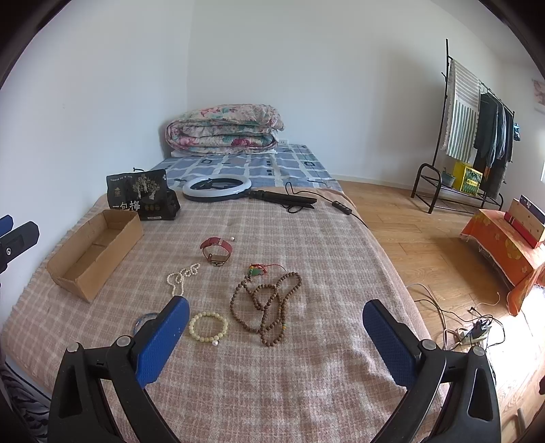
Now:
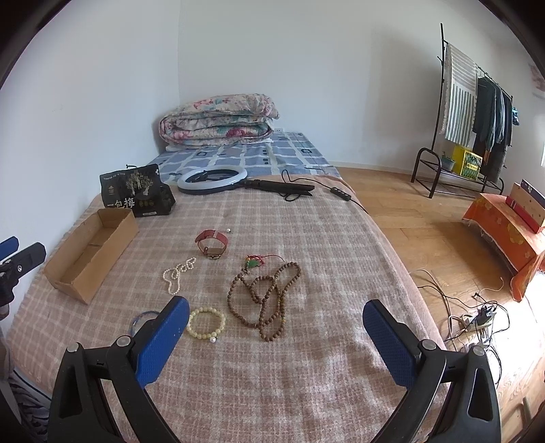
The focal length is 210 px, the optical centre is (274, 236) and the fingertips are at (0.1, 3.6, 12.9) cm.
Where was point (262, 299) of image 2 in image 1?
[264, 306]
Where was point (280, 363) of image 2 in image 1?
[279, 367]
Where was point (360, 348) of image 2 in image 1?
[357, 355]
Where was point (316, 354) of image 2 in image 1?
[315, 360]
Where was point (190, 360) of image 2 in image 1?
[192, 362]
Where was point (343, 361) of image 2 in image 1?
[340, 367]
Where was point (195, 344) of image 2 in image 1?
[198, 346]
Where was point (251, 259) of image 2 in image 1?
[254, 268]
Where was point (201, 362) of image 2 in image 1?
[202, 364]
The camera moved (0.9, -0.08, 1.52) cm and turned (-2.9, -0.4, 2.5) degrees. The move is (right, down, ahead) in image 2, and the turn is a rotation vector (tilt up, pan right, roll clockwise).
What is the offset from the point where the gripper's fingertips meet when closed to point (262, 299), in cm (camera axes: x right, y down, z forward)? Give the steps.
Match in image 1: (264, 306)
Lens distortion: small
Corrected for the turn = (264, 306) rotated by (2.9, 0.4, -2.5) degrees = (268, 295)
Shift in x = 268 - 262 = 6 px, too small to triangulate
Depth: about 32.8 cm
Right of the camera: about -1.8 cm
Down from the camera: about 10.0 cm
Offset = (right, down, depth) - fingertips = (-1.8, 10.0, 32.8) - (0.1, 3.6, 12.9) = (-1.9, 6.4, 19.9) cm
Between the fingers? no
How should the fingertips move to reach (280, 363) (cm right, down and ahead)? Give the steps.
Match in image 1: (279, 367)
Lens distortion: too large to triangulate
Depth: about 24.2 cm
Right of the camera: about 0.8 cm
Down from the camera: about 16.7 cm
Offset = (right, down, depth) - fingertips = (0.8, 16.7, 24.2) - (0.1, 3.6, 12.9) = (0.7, 13.1, 11.3) cm
Between the fingers? no
